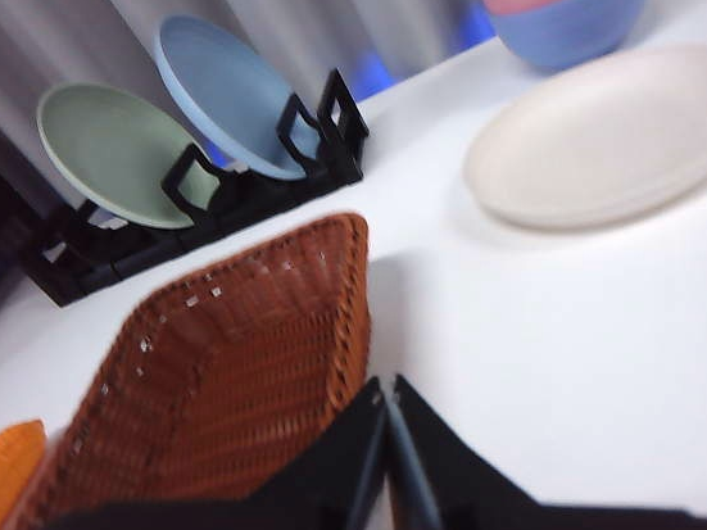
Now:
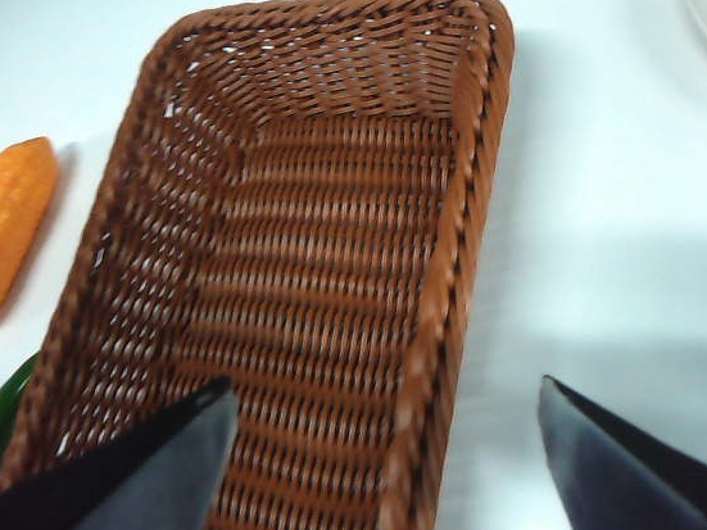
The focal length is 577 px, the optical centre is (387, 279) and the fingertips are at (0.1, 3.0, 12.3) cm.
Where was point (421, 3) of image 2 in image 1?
[311, 227]
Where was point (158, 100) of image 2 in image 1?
[134, 341]
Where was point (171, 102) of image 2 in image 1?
[144, 342]
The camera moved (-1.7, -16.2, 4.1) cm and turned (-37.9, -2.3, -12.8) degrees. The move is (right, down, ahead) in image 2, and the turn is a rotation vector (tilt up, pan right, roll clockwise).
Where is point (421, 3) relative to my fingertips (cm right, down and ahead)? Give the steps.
In image 1: (311, 227)
Lens distortion: small
Corrected for the turn = (311, 227) rotated by (37.9, 2.3, 12.8) degrees = (384, -277)
Parallax in y = -277 − 3 = -280 px
Pixels from centre = -277 − 279 = -556 px
Depth = (focal length × move down − pixels from centre × move ahead) ÷ parallax = (577 × (-16.2) − (-556) × 4.1) ÷ (-280) = (-9347.4 − (-2279.6)) ÷ (-280) = -7067.8 ÷ (-280) = 25.2 cm
Right of the camera = (x − centre x) × depth ÷ focal length = (421 − 387) × 25.2 ÷ 577 = 1.5 cm
Down from the camera = (y − centre y) × depth ÷ focal length = (3 − 279) × 25.2 ÷ 577 = -12.1 cm
Offset = (right, down, depth) − fingertips = (1.5, -12.1, 25.2) − (0.1, 3.0, 12.3) = (1.4, -15.1, 12.9) cm
Between the fingers? no
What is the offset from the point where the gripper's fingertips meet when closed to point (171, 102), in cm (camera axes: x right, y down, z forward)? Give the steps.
In image 1: (144, 342)
Lens distortion: small
Corrected for the turn = (144, 342) rotated by (37.9, 2.3, 12.8) degrees = (165, -141)
Parallax in y = -141 − 102 = -243 px
Pixels from centre = -141 − 279 = -420 px
Depth = (focal length × move down − pixels from centre × move ahead) ÷ parallax = (577 × (-16.2) − (-420) × 4.1) ÷ (-243) = (-9347.4 − (-1722)) ÷ (-243) = -7625.4 ÷ (-243) = 31.4 cm
Right of the camera = (x − centre x) × depth ÷ focal length = (171 − 387) × 31.4 ÷ 577 = -11.8 cm
Down from the camera = (y − centre y) × depth ÷ focal length = (102 − 279) × 31.4 ÷ 577 = -9.6 cm
Offset = (right, down, depth) − fingertips = (-11.8, -9.6, 31.4) − (0.1, 3.0, 12.3) = (-11.9, -12.6, 19.1) cm
Between the fingers? no
